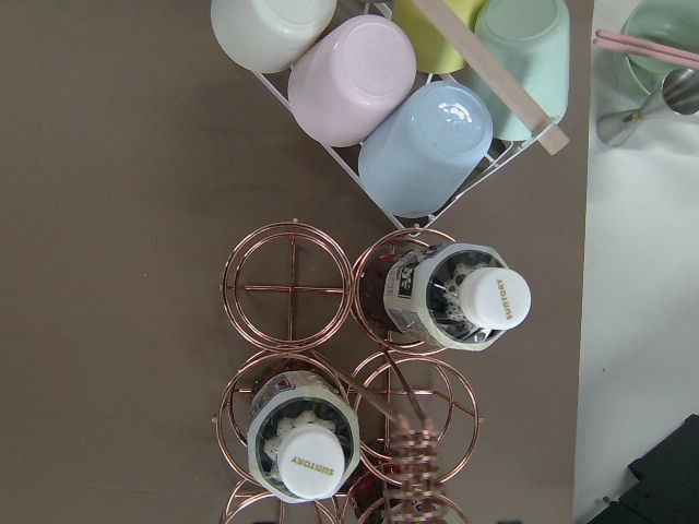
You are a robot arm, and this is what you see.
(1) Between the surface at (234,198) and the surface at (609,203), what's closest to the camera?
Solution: The surface at (234,198)
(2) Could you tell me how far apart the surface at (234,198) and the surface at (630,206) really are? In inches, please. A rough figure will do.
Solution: 18 inches
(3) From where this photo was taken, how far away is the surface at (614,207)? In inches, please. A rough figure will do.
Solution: 23 inches
